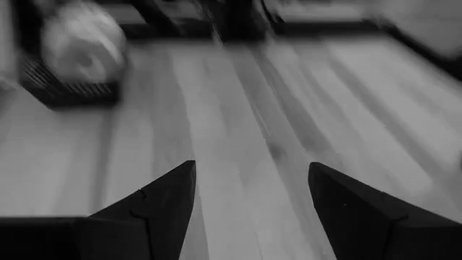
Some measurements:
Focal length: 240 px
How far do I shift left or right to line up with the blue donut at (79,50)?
Left: 19.2cm
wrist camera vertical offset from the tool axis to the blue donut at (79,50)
Up: 4.8cm
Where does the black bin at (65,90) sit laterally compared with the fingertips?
Left: 19.8cm
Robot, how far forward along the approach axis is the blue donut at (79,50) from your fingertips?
19.6cm
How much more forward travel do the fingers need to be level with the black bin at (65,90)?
16.4cm
